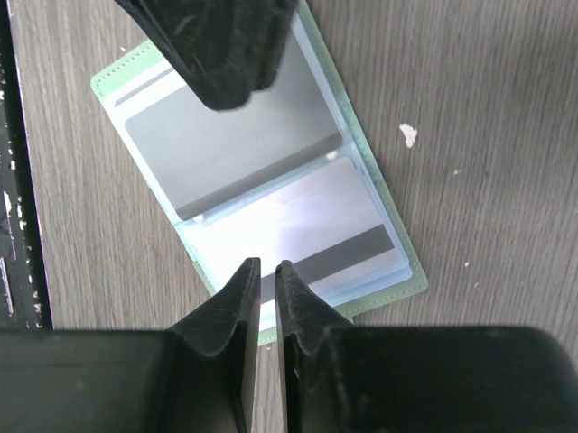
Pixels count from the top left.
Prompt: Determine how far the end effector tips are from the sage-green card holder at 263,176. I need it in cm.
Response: 5 cm

